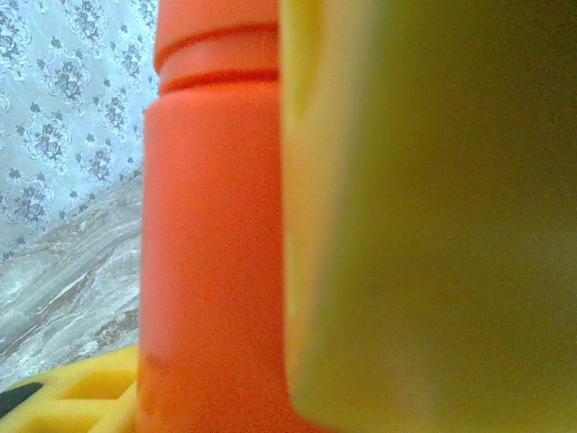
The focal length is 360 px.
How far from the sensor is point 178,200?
48 mm

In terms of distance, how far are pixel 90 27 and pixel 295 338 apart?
23.32 inches

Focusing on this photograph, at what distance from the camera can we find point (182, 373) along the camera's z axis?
0.049 meters

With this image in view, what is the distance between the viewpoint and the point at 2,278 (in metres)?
0.406

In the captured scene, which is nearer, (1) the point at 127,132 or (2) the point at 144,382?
(2) the point at 144,382

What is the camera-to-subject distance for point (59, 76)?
46.3cm

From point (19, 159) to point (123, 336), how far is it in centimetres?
27.8

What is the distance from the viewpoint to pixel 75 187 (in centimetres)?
52.0

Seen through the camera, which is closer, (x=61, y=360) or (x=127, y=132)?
(x=61, y=360)

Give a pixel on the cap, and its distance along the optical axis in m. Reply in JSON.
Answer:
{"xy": [216, 23], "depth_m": 0.045}

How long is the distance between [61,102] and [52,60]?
0.051m

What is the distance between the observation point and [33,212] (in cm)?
47.2

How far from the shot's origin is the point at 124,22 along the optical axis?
533mm

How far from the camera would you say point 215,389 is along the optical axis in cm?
4.7

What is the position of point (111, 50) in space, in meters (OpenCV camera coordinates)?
(-0.271, -0.248, 0.524)

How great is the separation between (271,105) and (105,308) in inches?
15.70

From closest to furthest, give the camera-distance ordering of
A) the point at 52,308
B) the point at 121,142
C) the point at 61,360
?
the point at 61,360 < the point at 52,308 < the point at 121,142

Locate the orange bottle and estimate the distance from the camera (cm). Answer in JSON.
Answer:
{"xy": [212, 253], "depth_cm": 4.6}

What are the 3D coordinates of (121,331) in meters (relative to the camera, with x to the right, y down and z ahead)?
(-0.171, 0.114, 0.350)
